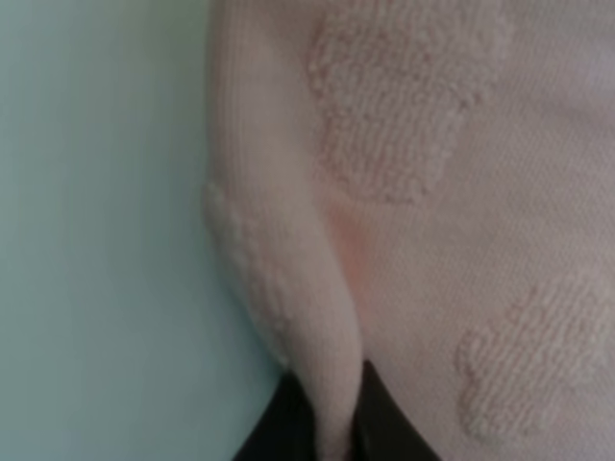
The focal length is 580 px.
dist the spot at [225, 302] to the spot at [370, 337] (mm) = 29
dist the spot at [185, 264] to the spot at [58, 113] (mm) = 36
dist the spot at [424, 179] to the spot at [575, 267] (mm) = 33
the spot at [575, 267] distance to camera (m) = 0.11
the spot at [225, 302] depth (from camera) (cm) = 11
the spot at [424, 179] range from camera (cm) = 11
